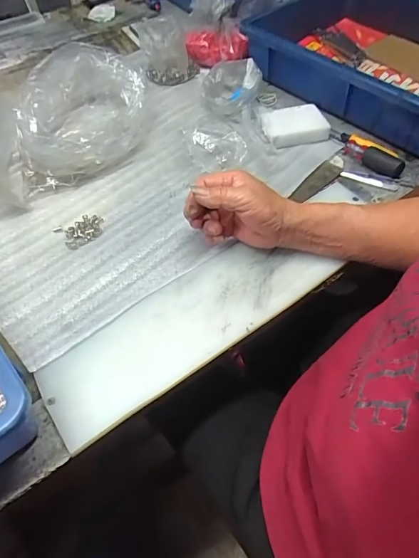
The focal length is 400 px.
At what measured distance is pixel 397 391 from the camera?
22.8 centimetres

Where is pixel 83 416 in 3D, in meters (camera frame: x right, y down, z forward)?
(-0.107, 0.117, 0.337)

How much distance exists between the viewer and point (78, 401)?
0.344 metres

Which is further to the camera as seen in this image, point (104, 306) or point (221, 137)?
point (221, 137)

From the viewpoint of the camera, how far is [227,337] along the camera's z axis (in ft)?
1.227

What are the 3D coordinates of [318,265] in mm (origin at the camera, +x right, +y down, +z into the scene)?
(114, -15, 417)

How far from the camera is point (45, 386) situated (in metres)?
0.350

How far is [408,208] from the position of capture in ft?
1.285

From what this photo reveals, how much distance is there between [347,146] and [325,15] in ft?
1.167

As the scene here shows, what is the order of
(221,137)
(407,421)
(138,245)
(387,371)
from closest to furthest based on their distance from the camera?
1. (407,421)
2. (387,371)
3. (138,245)
4. (221,137)

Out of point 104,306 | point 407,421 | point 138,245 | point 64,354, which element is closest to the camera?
point 407,421

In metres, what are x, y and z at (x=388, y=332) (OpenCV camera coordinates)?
(0.124, 0.037, 0.276)

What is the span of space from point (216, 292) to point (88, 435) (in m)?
0.175

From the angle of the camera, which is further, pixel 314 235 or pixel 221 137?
pixel 221 137

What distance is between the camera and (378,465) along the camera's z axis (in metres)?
0.218

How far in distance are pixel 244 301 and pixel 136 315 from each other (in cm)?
10.8

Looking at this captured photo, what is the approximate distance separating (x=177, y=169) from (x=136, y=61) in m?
0.290

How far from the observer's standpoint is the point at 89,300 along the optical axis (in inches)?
16.09

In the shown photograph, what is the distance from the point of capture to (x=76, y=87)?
591 mm

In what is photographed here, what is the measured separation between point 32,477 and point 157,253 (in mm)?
239

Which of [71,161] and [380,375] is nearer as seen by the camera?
[380,375]

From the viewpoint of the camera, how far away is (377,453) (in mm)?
221

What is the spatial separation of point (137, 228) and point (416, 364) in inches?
13.01
